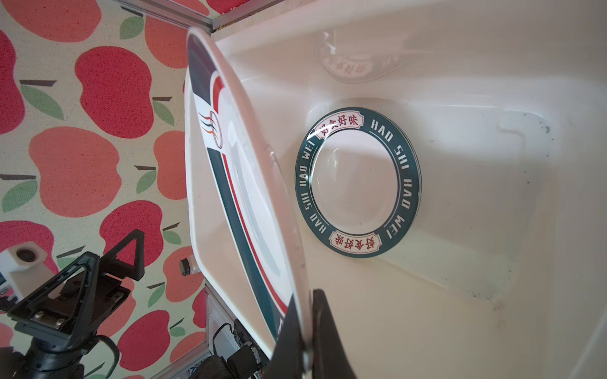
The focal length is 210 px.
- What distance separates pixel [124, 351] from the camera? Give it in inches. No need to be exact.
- 24 inches
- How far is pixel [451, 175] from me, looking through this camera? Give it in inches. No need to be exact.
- 9 inches
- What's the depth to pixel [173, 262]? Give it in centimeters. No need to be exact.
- 67 centimeters
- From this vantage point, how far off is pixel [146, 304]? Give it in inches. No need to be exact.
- 25 inches
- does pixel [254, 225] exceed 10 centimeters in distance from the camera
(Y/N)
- Y
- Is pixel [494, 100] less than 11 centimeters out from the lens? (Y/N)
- N
